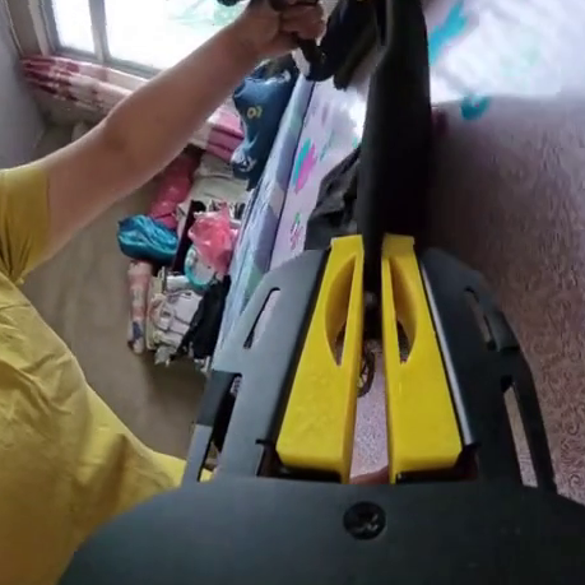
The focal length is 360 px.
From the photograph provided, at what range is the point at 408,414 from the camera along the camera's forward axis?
0.067m

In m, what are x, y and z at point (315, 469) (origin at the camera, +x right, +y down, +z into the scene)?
(0.003, 0.034, 0.065)

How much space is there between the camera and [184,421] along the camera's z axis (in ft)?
10.528

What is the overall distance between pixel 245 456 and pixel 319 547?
0.024 metres

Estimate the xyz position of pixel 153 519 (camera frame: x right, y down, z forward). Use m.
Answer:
(-0.024, 0.038, 0.052)

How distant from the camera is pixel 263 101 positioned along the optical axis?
1388 millimetres

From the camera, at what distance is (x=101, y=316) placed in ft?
10.447

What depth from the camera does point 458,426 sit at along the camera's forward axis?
0.210 feet

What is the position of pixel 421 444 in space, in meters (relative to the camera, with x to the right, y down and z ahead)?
(0.023, 0.029, 0.063)

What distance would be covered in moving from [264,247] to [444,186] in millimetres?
814

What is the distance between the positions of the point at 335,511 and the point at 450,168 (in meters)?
0.332

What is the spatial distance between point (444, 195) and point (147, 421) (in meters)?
3.387

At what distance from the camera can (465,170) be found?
0.284 m

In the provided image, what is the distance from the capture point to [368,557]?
44mm

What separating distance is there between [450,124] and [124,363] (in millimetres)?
3410

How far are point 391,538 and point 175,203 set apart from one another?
3.284m

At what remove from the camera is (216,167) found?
9.926 ft

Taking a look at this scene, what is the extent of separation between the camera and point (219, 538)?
0.049m
